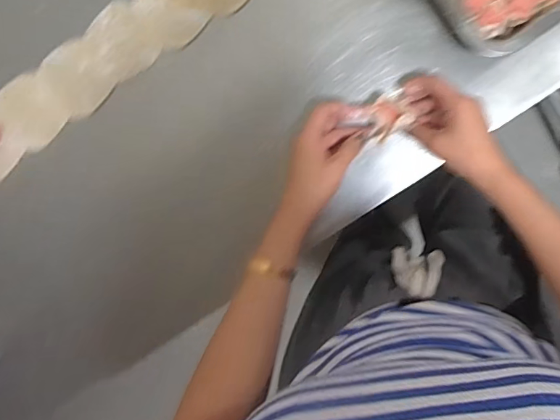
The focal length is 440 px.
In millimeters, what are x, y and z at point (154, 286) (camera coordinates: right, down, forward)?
(-177, 105, 705)

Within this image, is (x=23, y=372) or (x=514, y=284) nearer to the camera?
(x=514, y=284)

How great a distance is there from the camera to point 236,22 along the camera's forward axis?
507 millimetres

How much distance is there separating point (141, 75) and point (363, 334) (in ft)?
1.27

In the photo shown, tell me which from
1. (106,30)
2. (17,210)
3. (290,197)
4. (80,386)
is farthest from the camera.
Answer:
(80,386)

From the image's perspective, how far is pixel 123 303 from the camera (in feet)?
2.27

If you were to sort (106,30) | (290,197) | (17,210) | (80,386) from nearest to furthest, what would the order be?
(290,197)
(106,30)
(17,210)
(80,386)

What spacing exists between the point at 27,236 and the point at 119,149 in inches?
5.89

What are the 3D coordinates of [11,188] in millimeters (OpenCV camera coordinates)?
(-320, -32, 595)

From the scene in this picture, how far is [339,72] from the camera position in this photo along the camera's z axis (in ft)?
1.59

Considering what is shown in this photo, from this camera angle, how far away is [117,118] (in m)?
0.57

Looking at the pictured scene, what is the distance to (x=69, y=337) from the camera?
2.189 ft

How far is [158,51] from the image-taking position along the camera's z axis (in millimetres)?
523

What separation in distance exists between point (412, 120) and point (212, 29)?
25.4 cm

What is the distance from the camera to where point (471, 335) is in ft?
1.05

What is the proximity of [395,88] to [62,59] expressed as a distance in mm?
395

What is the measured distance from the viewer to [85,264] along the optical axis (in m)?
0.66

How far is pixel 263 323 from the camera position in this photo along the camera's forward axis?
0.44 m

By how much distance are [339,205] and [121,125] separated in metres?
0.29

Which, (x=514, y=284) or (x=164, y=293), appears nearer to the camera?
(x=514, y=284)

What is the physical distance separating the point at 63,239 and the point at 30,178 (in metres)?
0.09

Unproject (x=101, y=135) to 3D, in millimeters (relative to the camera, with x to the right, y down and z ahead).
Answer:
(-217, -97, 580)

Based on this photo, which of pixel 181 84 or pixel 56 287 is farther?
pixel 56 287
